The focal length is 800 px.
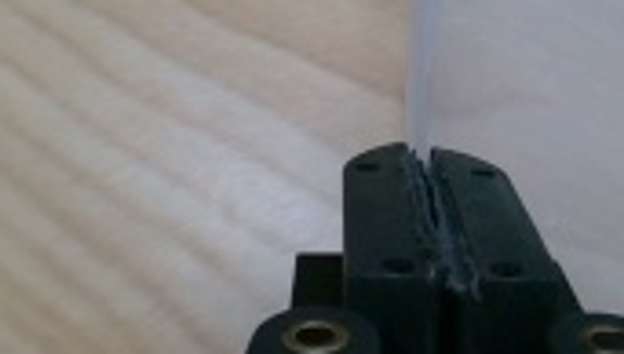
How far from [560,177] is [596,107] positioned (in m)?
0.016

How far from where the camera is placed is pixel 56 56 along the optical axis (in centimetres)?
14.0

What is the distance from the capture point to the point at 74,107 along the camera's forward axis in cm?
13.4

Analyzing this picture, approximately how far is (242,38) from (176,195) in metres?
0.033

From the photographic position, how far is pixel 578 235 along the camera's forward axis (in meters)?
0.121

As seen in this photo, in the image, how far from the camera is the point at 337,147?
0.424 ft

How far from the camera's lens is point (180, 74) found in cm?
13.8

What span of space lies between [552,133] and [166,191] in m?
0.064

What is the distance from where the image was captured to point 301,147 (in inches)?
5.10

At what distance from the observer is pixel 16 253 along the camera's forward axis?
0.120 m

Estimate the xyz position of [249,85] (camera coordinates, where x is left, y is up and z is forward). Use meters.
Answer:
(0.010, 0.015, 0.136)

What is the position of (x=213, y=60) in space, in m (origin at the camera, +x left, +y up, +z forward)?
(0.017, 0.020, 0.139)

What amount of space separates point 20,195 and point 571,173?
0.286 feet

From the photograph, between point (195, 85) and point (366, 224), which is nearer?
point (366, 224)

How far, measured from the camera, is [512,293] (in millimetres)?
74

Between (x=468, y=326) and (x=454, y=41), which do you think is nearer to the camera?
(x=468, y=326)

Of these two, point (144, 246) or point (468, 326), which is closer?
point (468, 326)

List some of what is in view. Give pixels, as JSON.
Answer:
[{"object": "clear plastic box", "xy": [603, 27]}]
